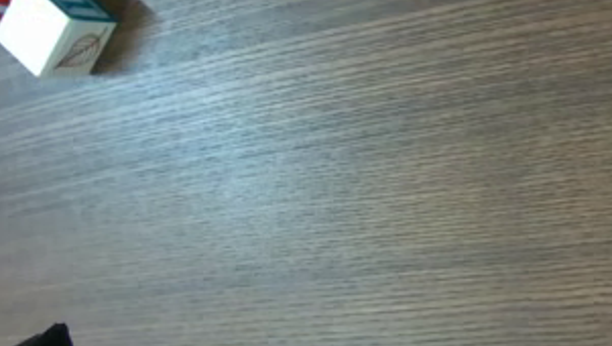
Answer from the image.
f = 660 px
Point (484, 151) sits two hundred forty-four millimetres from the camera.
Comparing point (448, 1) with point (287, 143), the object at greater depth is point (287, 143).
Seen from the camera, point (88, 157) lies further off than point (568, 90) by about ninety-five millimetres.
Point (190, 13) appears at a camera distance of two hundred eighty-eight millimetres.
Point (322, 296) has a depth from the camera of two hundred eighty-two millimetres.
